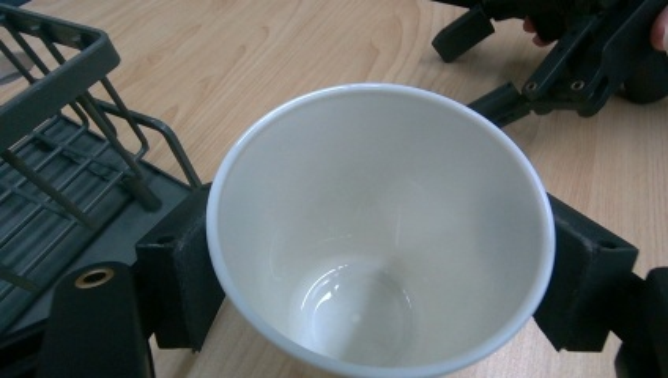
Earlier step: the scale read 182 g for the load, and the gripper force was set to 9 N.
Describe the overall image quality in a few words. Slightly soft and grainy.
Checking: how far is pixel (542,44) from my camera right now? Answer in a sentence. The photo places pixel (542,44) at a depth of 24.4 cm.
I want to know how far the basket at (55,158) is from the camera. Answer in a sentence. The camera sees the basket at (55,158) at a depth of 17.3 cm.
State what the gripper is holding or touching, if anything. The gripper is holding a white cup between its two black fingers.
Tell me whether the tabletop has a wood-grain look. Yes, it does.
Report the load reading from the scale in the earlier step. The scale read 182 g for the load.
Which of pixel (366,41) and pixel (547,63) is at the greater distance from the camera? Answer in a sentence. Comparing pixel (547,63) and pixel (366,41), the more distant object is pixel (366,41).
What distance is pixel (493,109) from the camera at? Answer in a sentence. The distance between the camera and pixel (493,109) comes out to 19.3 cm.
